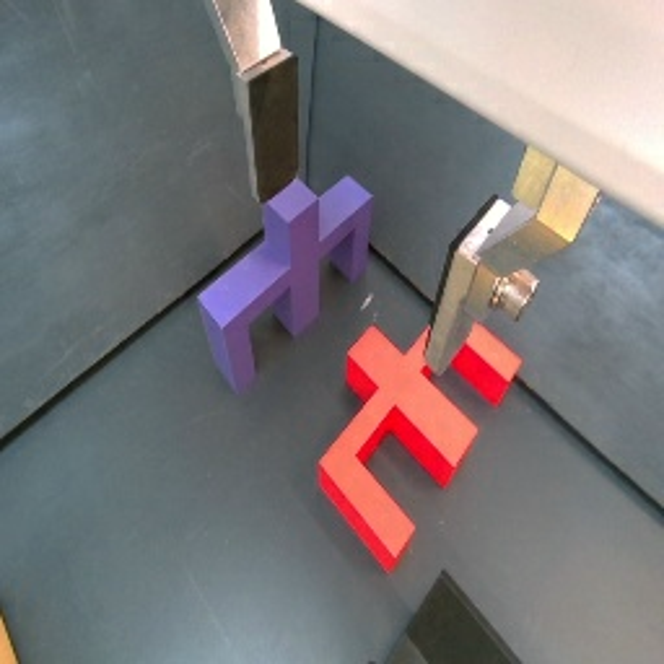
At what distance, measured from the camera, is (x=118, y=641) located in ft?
0.824

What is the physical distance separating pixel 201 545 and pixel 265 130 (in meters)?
0.220

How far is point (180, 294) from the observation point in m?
0.370

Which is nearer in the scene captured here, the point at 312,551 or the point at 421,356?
the point at 312,551

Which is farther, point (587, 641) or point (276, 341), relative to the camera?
point (276, 341)

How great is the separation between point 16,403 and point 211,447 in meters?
0.150

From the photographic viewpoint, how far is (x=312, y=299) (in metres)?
0.352

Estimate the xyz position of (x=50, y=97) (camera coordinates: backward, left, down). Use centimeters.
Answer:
(-31.0, 21.1, -13.8)

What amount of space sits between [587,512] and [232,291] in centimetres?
28.3

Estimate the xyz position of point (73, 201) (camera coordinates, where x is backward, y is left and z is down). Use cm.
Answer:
(-32.2, 20.0, -8.0)

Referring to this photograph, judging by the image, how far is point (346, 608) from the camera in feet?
0.856

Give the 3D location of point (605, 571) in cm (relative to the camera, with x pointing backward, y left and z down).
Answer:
(-27.1, -19.0, 12.0)

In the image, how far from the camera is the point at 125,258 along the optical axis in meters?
0.345

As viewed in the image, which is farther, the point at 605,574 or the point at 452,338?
the point at 605,574

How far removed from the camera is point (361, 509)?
260 mm

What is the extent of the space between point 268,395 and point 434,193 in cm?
20.3

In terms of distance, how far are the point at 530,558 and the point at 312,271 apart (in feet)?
0.728

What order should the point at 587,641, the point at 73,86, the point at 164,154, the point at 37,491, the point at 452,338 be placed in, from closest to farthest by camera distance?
the point at 452,338 → the point at 587,641 → the point at 37,491 → the point at 73,86 → the point at 164,154

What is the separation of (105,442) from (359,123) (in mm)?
322

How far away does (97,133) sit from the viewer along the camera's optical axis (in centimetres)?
32.9

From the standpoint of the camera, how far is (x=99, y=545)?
0.277m

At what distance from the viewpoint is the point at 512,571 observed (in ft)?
0.889

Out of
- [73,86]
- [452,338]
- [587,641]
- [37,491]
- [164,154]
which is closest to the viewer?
[452,338]
